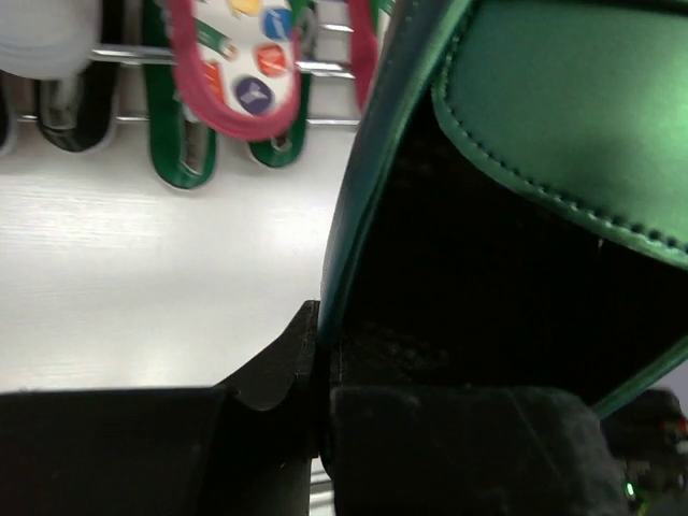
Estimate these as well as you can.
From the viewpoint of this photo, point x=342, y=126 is 55.2cm away.
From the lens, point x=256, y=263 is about 51.5cm away.
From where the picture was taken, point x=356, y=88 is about 54.2cm away.
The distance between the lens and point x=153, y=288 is 47.2cm.
